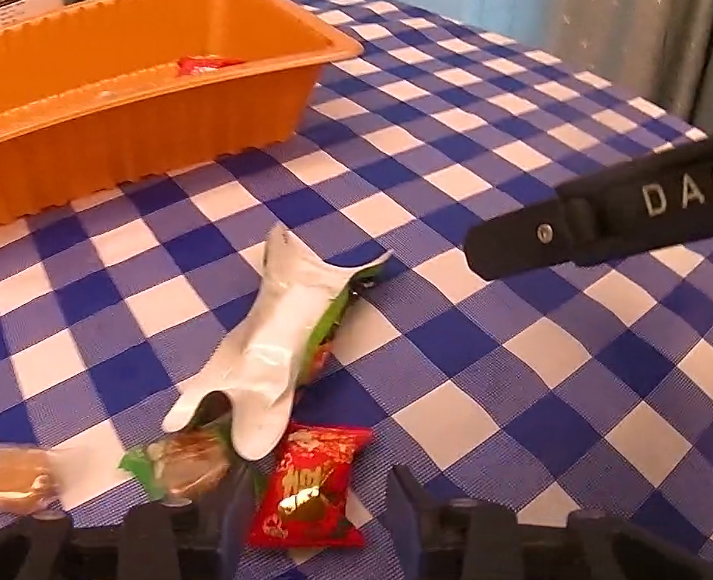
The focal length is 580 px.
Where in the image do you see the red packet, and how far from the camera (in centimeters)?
(307, 493), 15.4 centimeters

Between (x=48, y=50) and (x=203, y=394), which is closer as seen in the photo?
(x=203, y=394)

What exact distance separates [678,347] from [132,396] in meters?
0.22

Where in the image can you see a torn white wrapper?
(277, 349)

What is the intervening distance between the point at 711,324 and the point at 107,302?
27.3cm

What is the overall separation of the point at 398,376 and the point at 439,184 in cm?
13.4

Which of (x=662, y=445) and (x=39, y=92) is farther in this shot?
(x=39, y=92)

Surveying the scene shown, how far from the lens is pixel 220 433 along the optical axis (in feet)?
0.56

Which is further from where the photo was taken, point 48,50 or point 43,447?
point 48,50

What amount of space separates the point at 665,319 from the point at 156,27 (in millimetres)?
401

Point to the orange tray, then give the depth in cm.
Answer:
[83, 155], 26.6 cm

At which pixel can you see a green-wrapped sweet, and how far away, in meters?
(183,466), 0.161 meters

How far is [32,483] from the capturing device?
0.15m

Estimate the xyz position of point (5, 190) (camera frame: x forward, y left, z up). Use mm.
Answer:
(255, 178, 55)

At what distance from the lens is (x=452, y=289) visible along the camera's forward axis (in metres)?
0.24

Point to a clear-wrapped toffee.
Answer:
(15, 480)

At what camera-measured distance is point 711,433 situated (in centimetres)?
19.0

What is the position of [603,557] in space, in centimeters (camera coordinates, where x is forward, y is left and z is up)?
(7.4, -3.8, -3.9)

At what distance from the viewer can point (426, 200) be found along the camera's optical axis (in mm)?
295

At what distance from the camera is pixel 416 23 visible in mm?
506

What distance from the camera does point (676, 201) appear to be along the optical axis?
0.10m

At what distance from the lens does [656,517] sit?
0.17m
